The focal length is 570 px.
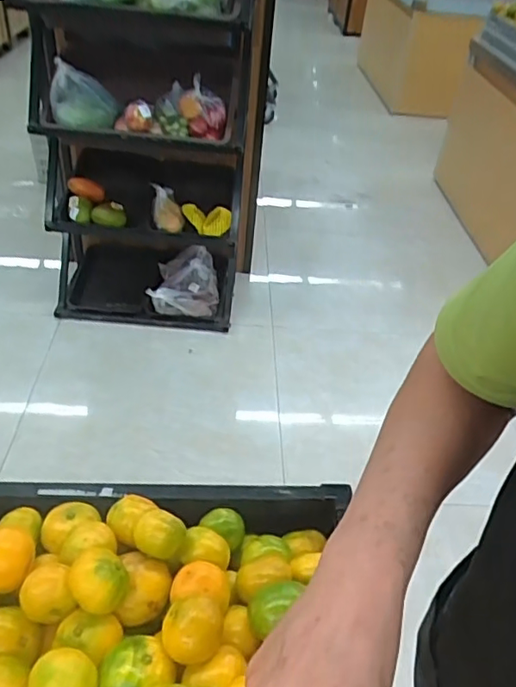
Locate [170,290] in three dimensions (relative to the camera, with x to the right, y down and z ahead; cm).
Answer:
(-30.0, -17.9, 194.3)

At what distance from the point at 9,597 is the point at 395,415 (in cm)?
40.2

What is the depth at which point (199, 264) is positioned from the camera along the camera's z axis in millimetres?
2016

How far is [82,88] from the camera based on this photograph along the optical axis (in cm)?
158.8

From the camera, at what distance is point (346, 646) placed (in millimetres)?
289

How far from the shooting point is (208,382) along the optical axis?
1900 mm

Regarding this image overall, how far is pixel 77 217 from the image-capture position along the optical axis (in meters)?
1.818

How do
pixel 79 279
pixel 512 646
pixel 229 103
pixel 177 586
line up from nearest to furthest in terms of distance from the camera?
1. pixel 512 646
2. pixel 177 586
3. pixel 229 103
4. pixel 79 279

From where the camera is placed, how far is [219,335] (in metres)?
2.001

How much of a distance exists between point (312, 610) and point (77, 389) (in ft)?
5.359

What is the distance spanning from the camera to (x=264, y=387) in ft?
6.460

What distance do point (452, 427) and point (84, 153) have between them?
65.14 inches

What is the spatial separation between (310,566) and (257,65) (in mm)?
1331

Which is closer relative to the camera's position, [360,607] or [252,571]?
[360,607]

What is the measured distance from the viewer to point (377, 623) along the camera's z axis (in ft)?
0.967

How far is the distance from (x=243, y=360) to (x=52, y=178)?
2.897 feet

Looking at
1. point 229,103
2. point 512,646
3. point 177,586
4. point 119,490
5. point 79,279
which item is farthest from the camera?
point 79,279

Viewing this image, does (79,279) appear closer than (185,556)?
No

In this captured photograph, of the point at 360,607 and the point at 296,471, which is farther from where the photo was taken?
the point at 296,471

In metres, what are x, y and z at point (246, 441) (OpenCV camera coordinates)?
(-0.033, 0.292, 1.691)

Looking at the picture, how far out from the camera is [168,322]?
198.3 cm

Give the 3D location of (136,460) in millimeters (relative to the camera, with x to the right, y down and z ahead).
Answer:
(-337, 326, 1582)

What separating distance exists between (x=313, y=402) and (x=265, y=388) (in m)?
0.185
